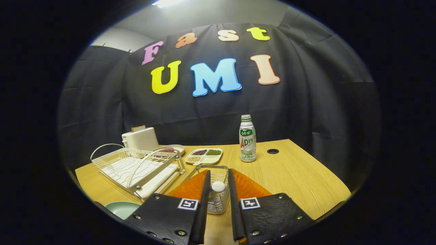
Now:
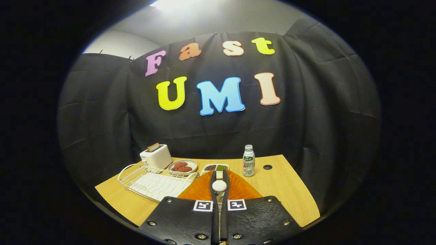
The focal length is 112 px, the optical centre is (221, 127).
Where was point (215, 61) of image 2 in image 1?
[210, 46]
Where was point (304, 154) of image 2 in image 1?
[314, 140]
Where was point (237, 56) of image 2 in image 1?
[233, 41]
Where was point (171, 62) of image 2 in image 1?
[167, 50]
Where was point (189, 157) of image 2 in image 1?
[179, 143]
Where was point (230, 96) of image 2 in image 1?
[225, 76]
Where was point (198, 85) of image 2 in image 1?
[192, 67]
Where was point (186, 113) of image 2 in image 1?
[179, 96]
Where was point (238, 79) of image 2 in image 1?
[233, 60]
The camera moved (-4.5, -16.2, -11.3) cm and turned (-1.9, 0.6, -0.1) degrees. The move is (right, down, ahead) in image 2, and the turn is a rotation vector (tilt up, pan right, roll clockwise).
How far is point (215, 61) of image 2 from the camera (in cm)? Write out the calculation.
In image 1: (210, 46)
Lens distortion: too large to triangulate
Depth by eye: about 74.7 cm
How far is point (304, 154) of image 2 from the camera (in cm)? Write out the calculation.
In image 1: (314, 140)
Lens distortion: too large to triangulate
Depth by eye: about 68.4 cm
